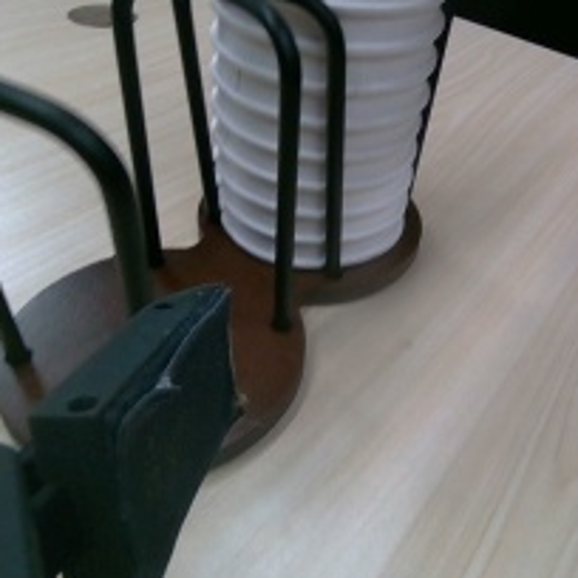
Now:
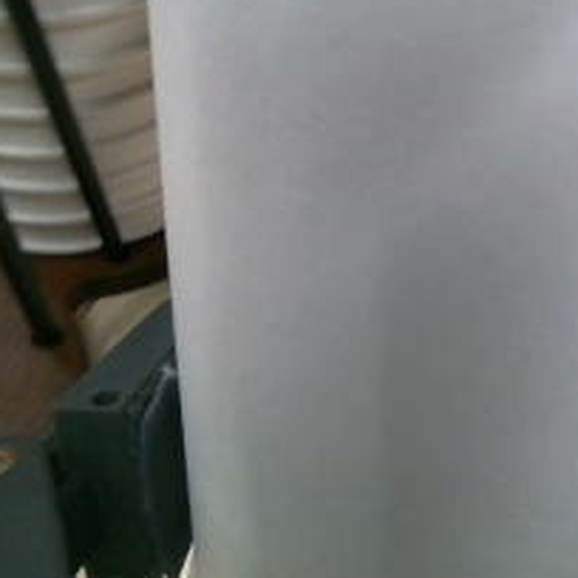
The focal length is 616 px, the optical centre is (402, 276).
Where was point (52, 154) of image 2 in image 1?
[316, 187]
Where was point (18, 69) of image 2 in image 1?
[317, 122]
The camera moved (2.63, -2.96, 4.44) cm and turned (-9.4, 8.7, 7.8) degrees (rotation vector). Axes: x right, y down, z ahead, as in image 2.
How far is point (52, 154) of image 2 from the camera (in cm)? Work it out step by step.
In image 1: (316, 187)
Lens distortion: small
Corrected for the turn = (316, 187) rotated by (9.4, -8.7, -7.8) degrees = (193, 96)
Shift in x = 193 - 52 = 141 px
Pixels from centre = 193 - 402 = -209 px
Depth = (focal length * move right - pixels from centre * move ahead) / shift = (616 * 2.63 - (-209) * 4.44) / 141 = (1620.08 - (-927.96)) / 141 = 2548.04 / 141 = 18.1 cm
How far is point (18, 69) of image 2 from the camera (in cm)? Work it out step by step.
In image 1: (317, 122)
Lens distortion: small
Corrected for the turn = (317, 122) rotated by (9.4, -8.7, -7.8) degrees = (181, 22)
Shift in x = 181 - 18 = 163 px
Pixels from centre = 181 - 402 = -221 px
Depth = (focal length * move right - pixels from centre * move ahead) / shift = (616 * 2.63 - (-221) * 4.44) / 163 = (1620.08 - (-981.24)) / 163 = 2601.32 / 163 = 16.0 cm
